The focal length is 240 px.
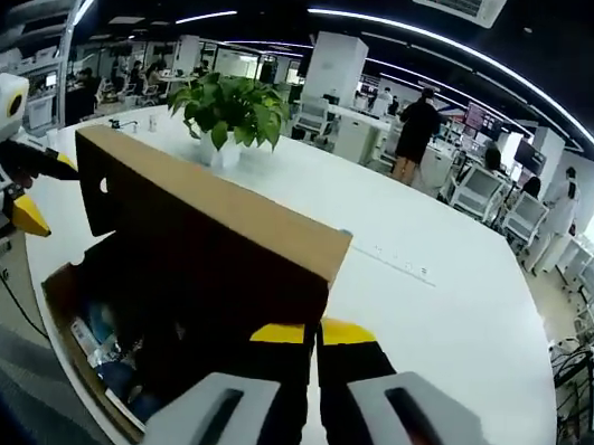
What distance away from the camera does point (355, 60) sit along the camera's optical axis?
4444 millimetres

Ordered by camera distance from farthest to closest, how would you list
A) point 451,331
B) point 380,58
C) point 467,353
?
1. point 380,58
2. point 451,331
3. point 467,353

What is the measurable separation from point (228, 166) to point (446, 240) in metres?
0.75

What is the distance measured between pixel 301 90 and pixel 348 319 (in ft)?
19.31

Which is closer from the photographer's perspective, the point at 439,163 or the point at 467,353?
the point at 467,353

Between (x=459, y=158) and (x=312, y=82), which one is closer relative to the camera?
(x=459, y=158)

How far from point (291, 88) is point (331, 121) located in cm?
266.2

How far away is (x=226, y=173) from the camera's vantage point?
693 millimetres

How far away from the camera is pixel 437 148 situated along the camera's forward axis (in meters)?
2.73

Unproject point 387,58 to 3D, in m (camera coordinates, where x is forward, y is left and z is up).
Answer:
(4.721, -2.303, 4.277)

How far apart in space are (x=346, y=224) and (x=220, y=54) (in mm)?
6806

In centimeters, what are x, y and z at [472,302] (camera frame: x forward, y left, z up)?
(42.2, -41.3, -19.7)

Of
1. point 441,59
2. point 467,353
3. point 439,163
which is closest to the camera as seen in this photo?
point 467,353

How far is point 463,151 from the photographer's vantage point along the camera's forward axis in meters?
2.48

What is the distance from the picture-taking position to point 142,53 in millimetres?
3956

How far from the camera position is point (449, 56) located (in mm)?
3271

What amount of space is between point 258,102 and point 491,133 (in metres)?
3.27

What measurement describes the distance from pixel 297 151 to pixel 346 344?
0.99 metres

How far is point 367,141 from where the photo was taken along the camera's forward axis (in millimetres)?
3036

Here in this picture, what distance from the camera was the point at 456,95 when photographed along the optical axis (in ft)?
14.60

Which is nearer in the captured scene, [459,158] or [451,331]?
[451,331]

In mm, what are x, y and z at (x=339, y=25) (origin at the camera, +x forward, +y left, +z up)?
(3809, -866, 4383)

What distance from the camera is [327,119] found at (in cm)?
317.3
